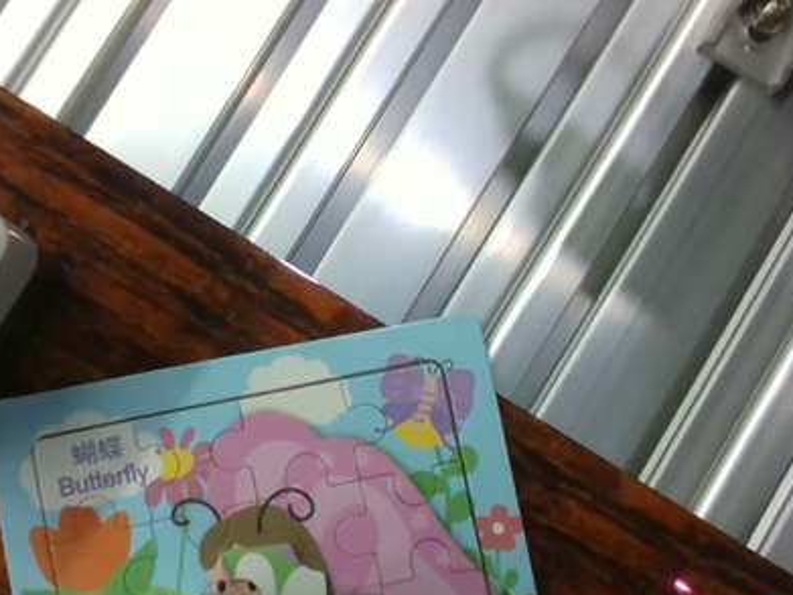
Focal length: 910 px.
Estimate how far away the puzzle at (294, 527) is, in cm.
26.4
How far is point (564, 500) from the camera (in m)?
0.276
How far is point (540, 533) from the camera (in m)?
0.275
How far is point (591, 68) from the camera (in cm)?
28.5
